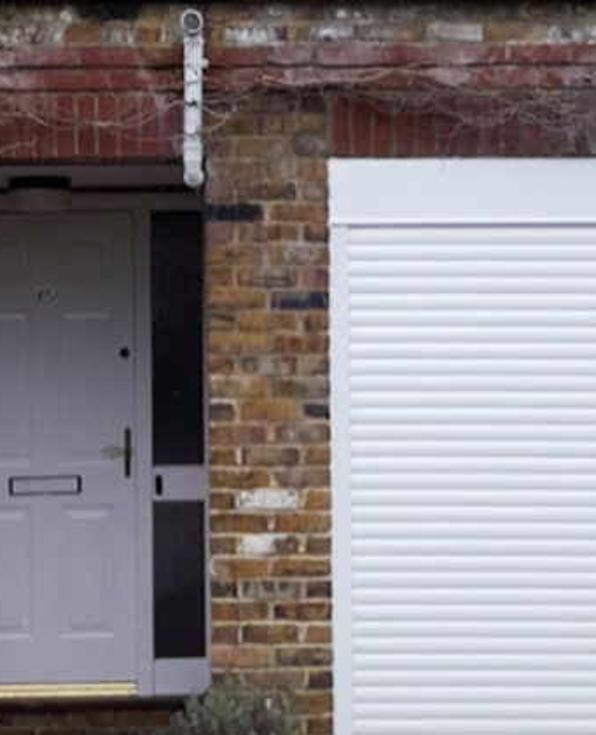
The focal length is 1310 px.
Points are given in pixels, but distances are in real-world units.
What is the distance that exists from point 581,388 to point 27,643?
2.96 m

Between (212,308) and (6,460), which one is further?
(6,460)

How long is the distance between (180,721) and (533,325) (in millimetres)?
1920

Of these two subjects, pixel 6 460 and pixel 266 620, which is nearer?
pixel 266 620

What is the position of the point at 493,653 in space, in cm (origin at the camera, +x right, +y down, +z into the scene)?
(73, 105, 511)

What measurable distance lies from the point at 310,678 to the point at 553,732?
0.93 m

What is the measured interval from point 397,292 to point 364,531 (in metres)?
0.90

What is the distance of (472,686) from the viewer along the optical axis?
5.12 meters

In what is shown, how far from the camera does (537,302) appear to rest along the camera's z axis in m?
4.93

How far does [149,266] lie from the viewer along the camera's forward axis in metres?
6.14

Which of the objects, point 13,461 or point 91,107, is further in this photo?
point 13,461

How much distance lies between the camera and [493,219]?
484cm

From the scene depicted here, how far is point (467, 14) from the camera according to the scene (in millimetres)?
4696

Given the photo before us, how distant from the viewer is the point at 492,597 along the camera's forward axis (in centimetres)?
508

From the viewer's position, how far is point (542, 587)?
16.7 ft

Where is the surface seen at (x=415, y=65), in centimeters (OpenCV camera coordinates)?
(43, -110, 469)

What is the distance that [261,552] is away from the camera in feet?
16.4

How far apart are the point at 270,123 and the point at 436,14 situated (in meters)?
0.73

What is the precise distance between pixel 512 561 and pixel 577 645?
15.5 inches

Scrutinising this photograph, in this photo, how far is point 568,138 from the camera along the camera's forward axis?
4779mm

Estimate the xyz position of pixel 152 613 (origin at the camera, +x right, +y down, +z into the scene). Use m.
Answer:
(-0.68, 1.13, 6.36)
